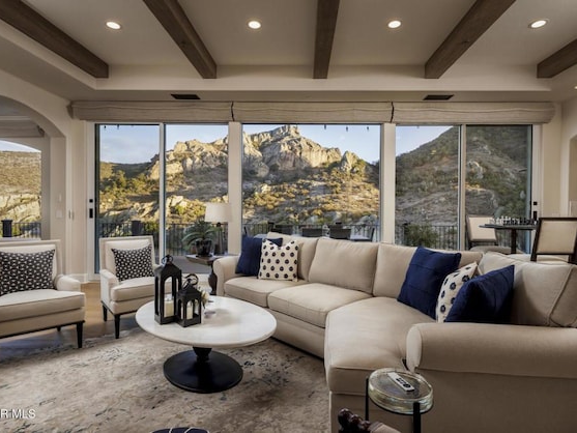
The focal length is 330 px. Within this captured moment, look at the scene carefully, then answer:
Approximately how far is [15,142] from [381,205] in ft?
21.5

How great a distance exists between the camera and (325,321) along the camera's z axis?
7.81ft

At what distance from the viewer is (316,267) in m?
3.20

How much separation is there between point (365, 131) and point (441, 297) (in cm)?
344

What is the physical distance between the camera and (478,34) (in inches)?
122

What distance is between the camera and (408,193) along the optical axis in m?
4.93

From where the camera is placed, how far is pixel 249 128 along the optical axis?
5.00m

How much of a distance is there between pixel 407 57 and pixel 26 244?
4.38 meters

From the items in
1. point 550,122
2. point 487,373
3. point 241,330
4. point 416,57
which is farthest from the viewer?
point 550,122

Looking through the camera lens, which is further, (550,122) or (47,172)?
(47,172)

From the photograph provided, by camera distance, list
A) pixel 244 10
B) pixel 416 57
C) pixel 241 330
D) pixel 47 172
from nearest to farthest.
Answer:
1. pixel 241 330
2. pixel 244 10
3. pixel 416 57
4. pixel 47 172

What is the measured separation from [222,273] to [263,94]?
2434 millimetres

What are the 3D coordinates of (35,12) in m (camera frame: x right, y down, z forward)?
(-2.27, -1.83, 3.06)

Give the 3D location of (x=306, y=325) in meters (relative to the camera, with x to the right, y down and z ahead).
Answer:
(0.14, 0.84, 2.56)

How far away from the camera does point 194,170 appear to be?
5105mm

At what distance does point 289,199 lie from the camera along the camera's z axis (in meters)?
5.18

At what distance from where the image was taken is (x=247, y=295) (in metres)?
3.08

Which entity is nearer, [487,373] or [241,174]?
[487,373]

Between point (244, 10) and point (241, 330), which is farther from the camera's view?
point (244, 10)

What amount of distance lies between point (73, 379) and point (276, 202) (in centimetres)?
343

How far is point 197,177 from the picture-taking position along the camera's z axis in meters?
5.11

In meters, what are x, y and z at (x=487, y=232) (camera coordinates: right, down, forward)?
(2.77, 0.22, 4.61)

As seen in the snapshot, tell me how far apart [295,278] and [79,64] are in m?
3.43
